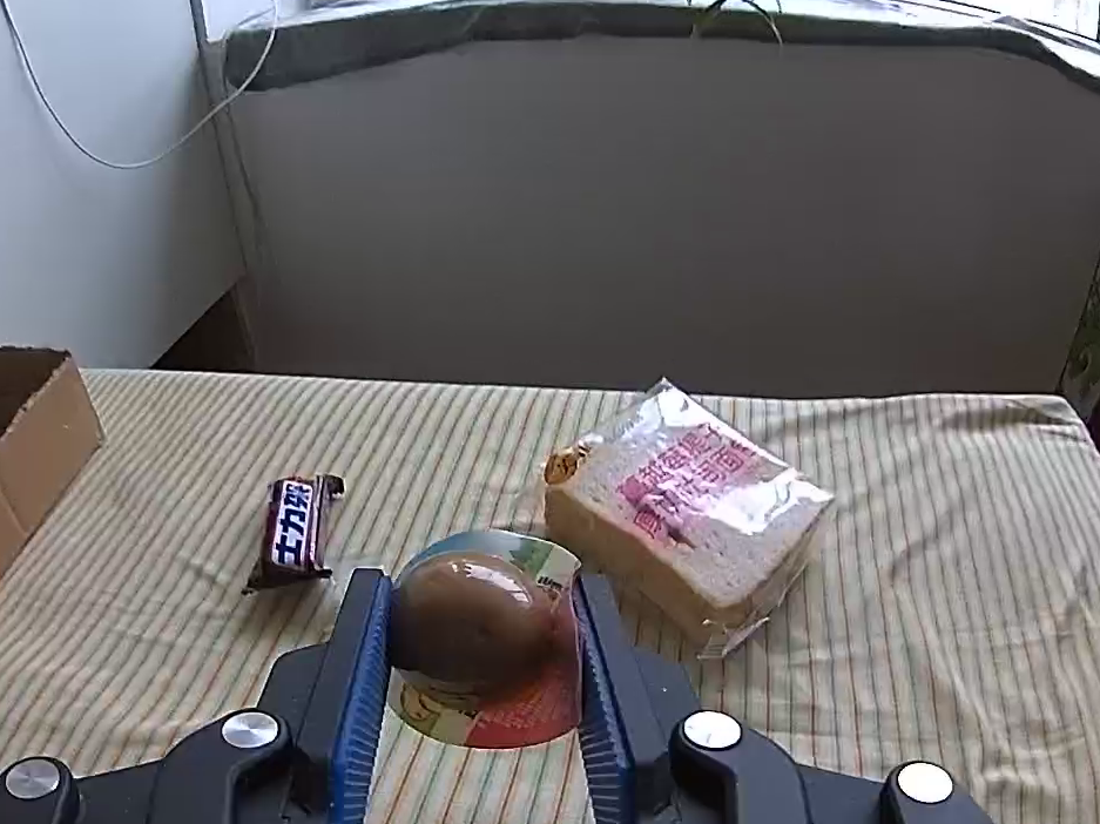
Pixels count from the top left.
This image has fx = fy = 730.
- If the chocolate bar at (299, 501) started tipping sideways toward the brown egg-shaped snack at (468, 623), which side of the chocolate bar at (299, 501), left or right as the camera sees it, would need a brace?
- Right.
- Which way does the brown egg-shaped snack at (468, 623) slide in the picture if it's pulled away from the chocolate bar at (299, 501), left or right?
- Right.
- Stretching a string straight from the camera to each, which of the chocolate bar at (299, 501) or the brown egg-shaped snack at (468, 623) needs more string?
- The chocolate bar.
- Suppose a radar at the camera lens pinged once. Would the echo off the brown egg-shaped snack at (468, 623) arrive after the echo off the chocolate bar at (299, 501)?
- No.
- Which vertical rule-of-thirds line is the cardboard box at (19, 427) nearer to: right or left?
- Left.
